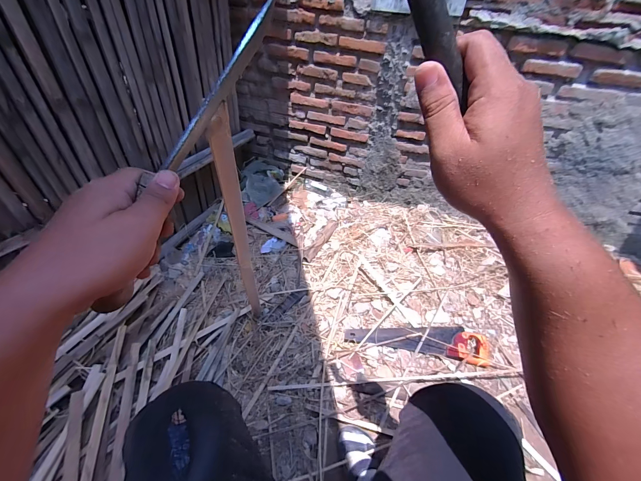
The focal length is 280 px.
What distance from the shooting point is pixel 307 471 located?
2.303 feet

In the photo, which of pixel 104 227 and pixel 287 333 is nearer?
pixel 104 227

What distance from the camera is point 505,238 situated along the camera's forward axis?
0.195 m

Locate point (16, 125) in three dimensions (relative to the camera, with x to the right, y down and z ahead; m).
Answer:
(-0.727, -0.275, 0.678)

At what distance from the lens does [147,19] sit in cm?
91.9

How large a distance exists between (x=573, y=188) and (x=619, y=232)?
376 mm

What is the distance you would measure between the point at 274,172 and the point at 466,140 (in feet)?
5.202

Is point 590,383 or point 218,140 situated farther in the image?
point 218,140

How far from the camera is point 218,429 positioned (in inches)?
16.88

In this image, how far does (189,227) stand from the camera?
1.299 metres

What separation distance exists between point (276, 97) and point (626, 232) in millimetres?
1957

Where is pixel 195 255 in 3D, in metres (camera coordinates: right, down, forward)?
(-0.536, 0.062, 1.215)

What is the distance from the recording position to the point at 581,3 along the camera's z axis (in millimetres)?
1072

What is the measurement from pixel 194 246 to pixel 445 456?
1.164 meters

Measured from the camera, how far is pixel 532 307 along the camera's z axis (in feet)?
0.669

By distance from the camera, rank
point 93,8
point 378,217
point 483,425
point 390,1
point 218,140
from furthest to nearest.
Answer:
point 378,217
point 390,1
point 93,8
point 483,425
point 218,140

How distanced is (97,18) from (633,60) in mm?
1905

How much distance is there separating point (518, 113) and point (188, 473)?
0.529 meters

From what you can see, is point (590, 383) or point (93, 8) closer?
point (590, 383)

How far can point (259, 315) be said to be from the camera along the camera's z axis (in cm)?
101.1

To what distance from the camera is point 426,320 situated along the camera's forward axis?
1.041 metres

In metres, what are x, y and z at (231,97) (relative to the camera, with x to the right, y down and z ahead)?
(-0.455, -0.732, 1.450)

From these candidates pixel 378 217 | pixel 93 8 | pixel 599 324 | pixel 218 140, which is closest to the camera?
pixel 599 324
